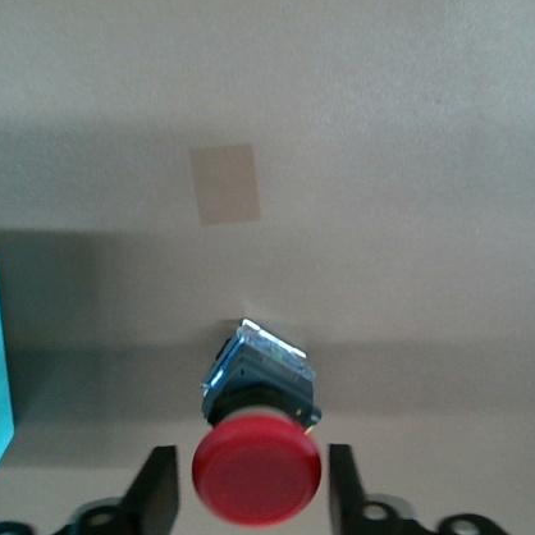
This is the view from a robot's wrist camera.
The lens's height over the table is 19.6 cm.
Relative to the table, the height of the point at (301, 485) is 7.7 cm.
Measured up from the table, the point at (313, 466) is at 7.5 cm.
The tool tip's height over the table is 5.8 cm.
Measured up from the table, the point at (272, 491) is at 7.7 cm.
